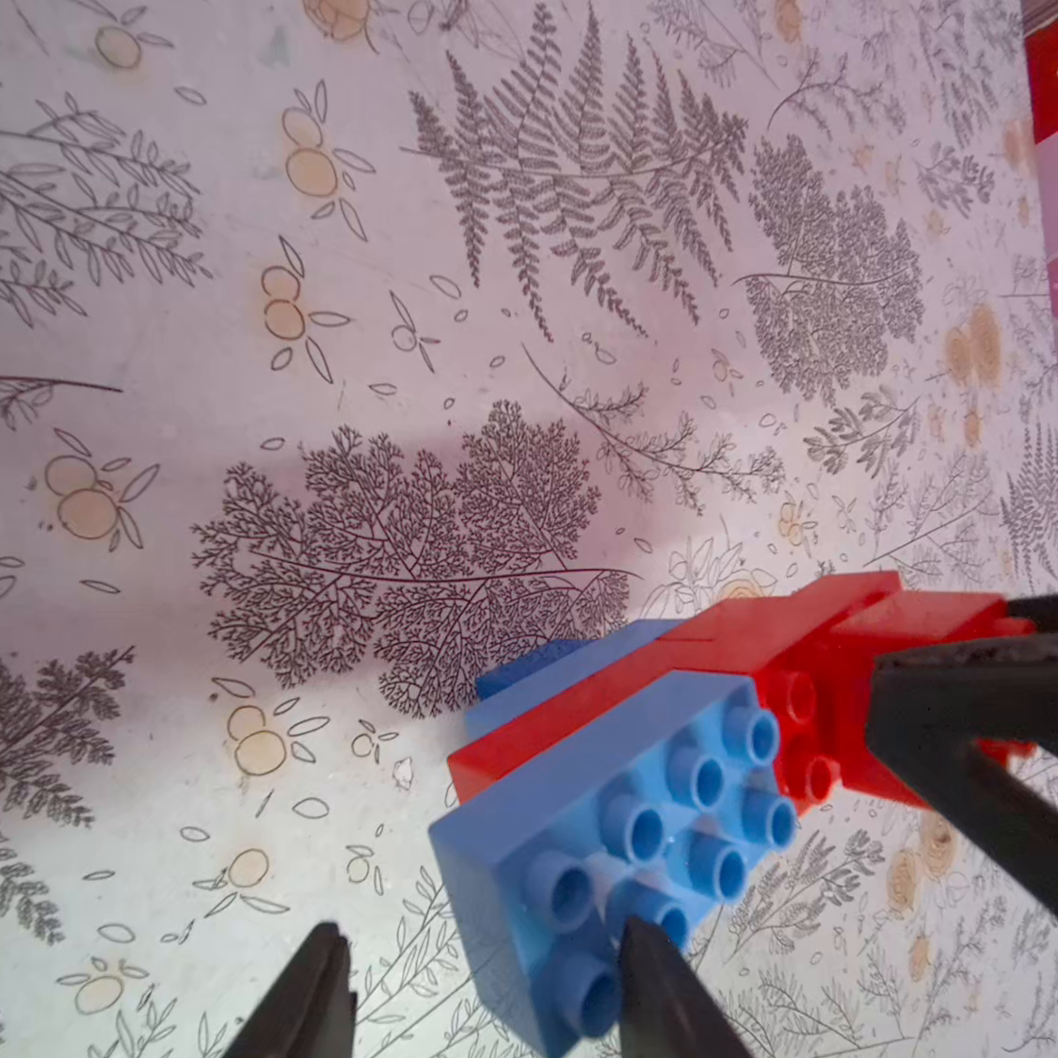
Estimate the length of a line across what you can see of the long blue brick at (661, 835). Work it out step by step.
True size ≈ 5.7 cm
Edges: (468, 960), (772, 764)
Size in pixels = √((772 − 468)² + (960 − 764)²) = 362 px
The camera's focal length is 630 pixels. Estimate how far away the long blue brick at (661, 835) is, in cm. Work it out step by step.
Distance = focal length × true size / size in pixels = 630 × 5.7 / 362 = 9.9 cm
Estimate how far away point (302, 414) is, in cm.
15.7
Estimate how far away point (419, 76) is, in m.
0.179
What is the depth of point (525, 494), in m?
0.193
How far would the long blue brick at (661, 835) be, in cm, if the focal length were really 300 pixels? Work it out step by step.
Distance = focal length × true size / size in pixels = 300 × 5.7 / 362 = 4.7 cm
